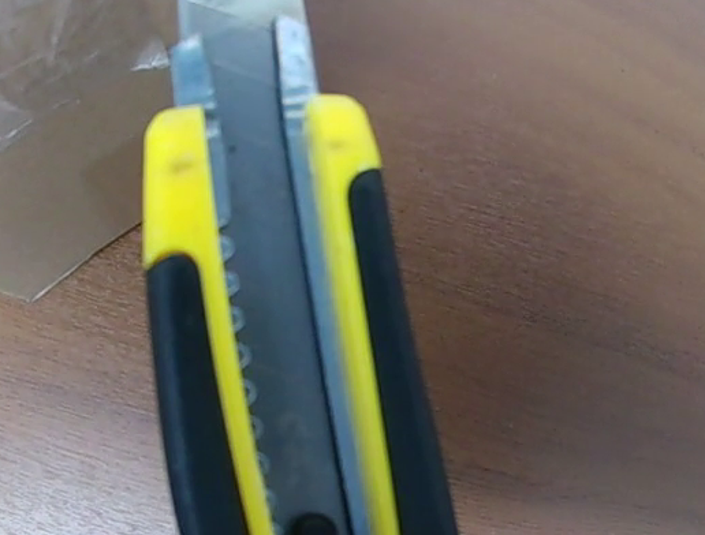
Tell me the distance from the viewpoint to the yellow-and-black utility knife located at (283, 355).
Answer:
Around 6.4 centimeters
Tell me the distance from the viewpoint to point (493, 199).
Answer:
Around 24.4 centimeters
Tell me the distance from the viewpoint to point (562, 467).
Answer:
Around 22.2 centimeters
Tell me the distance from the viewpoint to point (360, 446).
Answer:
Around 6.1 centimeters
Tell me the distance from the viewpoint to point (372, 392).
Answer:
Around 6.1 centimeters
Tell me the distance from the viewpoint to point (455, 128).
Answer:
Around 24.9 centimeters
